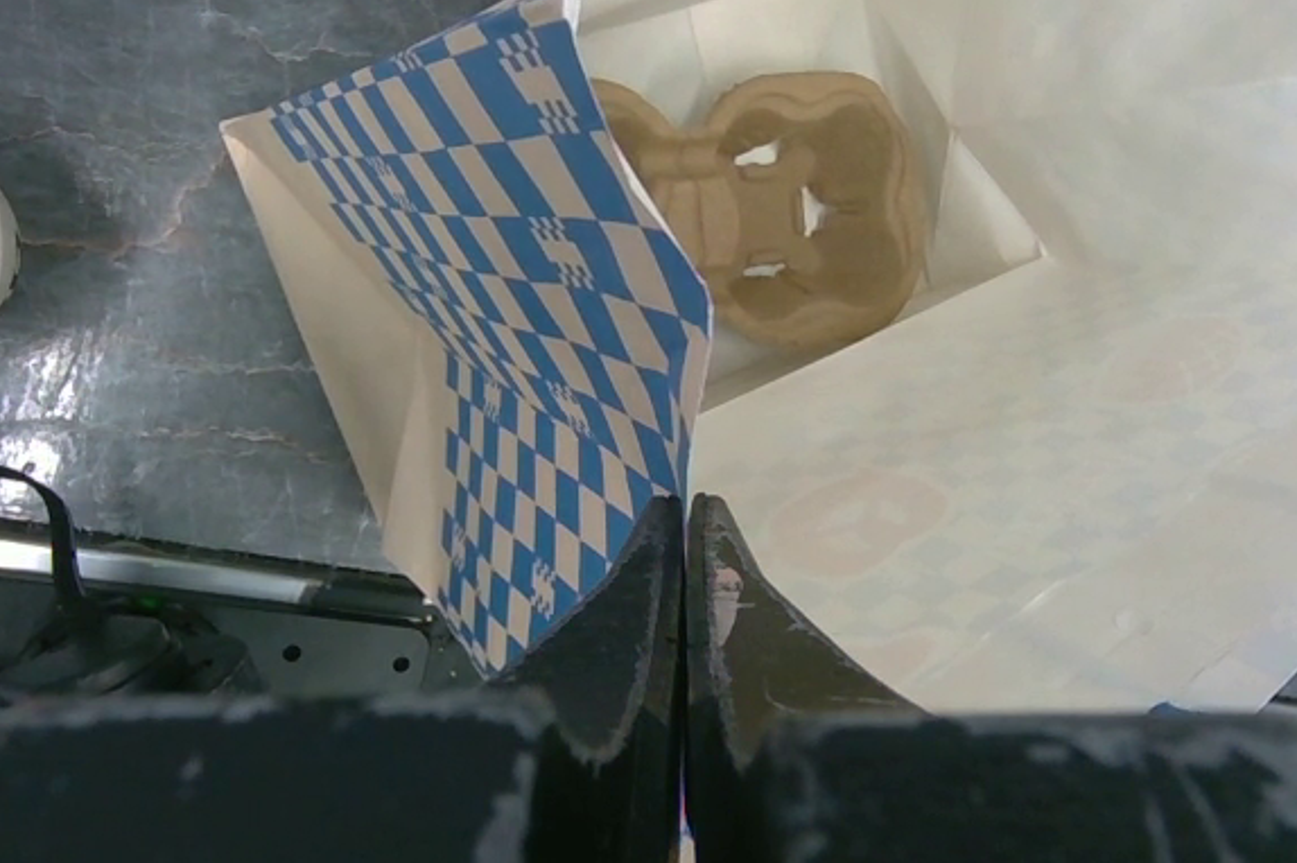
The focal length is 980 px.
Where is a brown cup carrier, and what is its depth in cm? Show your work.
Position in the image: (785, 193)
Edge pixels: (757, 77), (770, 341)
Size in pixels = sqrt((770 - 757)**2 + (341 - 77)**2) = 264 px
Physical size ~ 10.1 cm
Depth = focal length * physical size / size in pixels = 980 * 10.1 / 264 = 37.5 cm
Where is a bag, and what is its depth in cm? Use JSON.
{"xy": [1158, 172], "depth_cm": 37.0}
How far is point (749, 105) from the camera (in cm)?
37.0
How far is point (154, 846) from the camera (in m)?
0.03
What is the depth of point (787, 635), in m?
0.09
